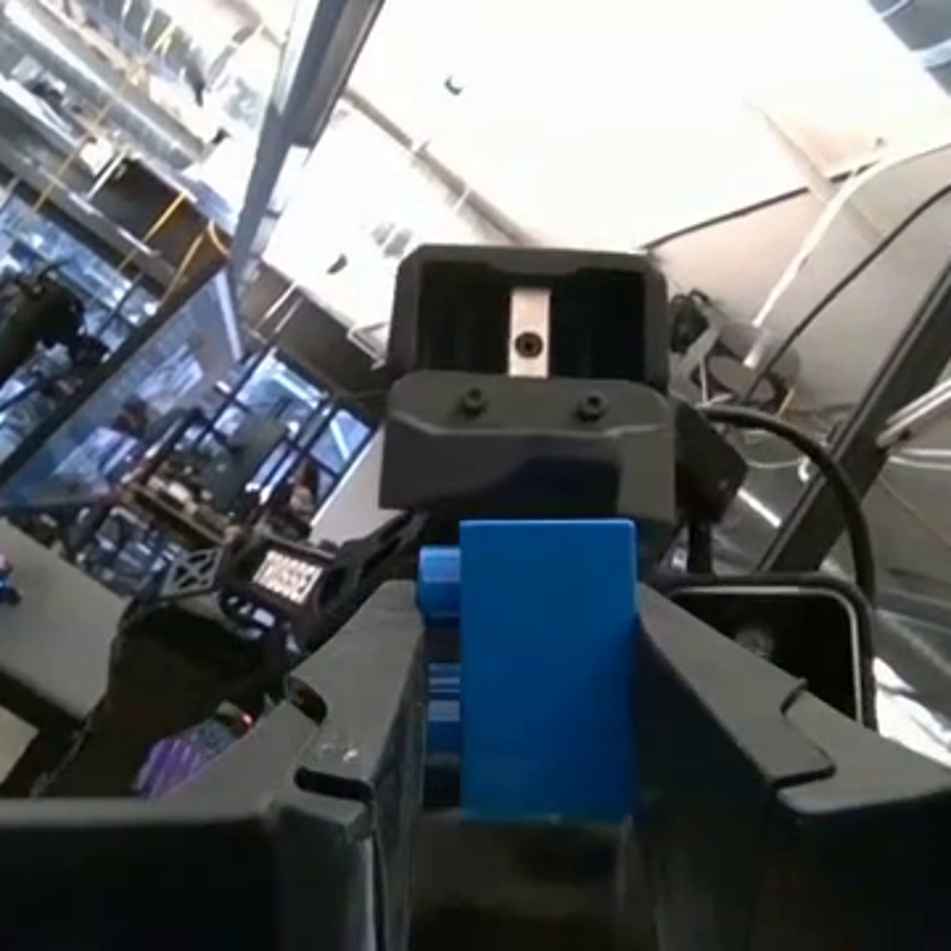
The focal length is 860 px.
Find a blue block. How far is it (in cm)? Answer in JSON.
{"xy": [550, 616], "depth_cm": 9.5}
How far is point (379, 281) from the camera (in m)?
4.642
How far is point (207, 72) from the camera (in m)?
4.560
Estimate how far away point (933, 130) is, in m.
2.308
